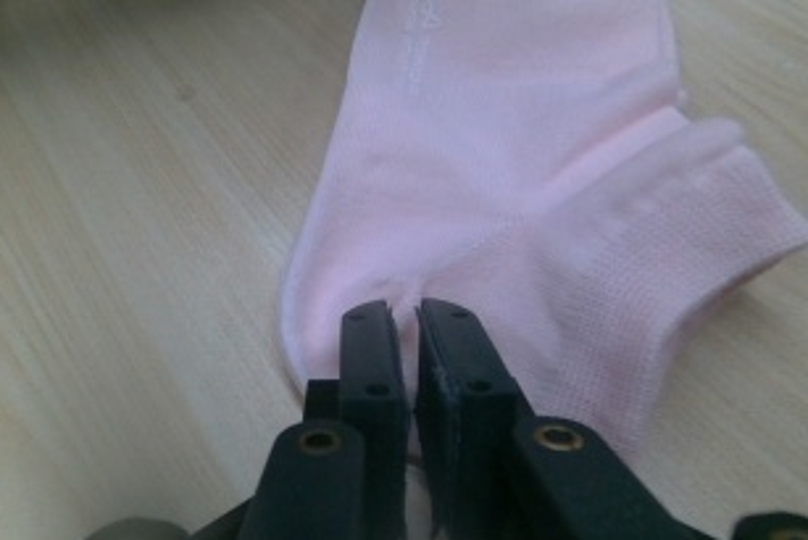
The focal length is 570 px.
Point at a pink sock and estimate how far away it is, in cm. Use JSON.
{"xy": [527, 198], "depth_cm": 12.7}
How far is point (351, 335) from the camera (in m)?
0.091
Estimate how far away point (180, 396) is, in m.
0.120
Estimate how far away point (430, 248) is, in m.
0.122
